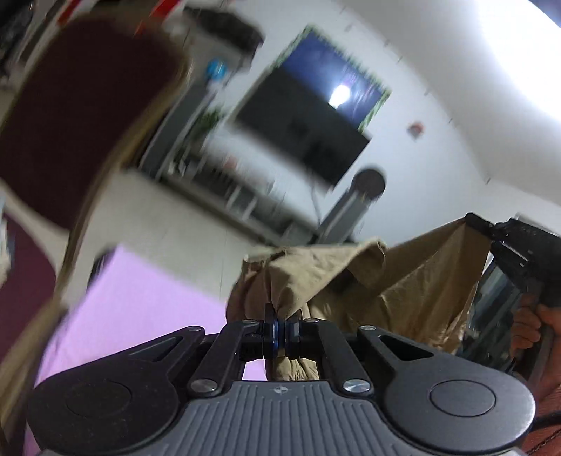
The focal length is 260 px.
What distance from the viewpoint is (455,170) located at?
2.747 meters

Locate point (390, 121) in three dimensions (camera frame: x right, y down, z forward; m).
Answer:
(1.193, -1.390, 2.447)

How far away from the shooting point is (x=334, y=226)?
2.672 metres

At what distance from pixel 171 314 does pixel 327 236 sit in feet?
7.480

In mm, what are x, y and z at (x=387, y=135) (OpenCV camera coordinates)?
(1165, -1231, 2509)

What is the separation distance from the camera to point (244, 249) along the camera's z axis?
2298 mm

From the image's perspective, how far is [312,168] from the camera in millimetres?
2549

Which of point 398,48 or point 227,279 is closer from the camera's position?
point 227,279

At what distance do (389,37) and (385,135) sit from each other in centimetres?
120.3

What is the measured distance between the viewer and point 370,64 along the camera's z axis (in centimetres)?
216.7

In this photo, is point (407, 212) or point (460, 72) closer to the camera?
point (460, 72)

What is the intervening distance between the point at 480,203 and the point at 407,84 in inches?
75.66

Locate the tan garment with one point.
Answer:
(414, 281)

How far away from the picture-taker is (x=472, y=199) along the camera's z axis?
2927 mm

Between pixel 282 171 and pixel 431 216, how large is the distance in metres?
2.000

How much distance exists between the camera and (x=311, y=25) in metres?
1.935

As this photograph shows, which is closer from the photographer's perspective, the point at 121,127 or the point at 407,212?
the point at 121,127

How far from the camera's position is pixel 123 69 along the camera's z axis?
34.0 centimetres
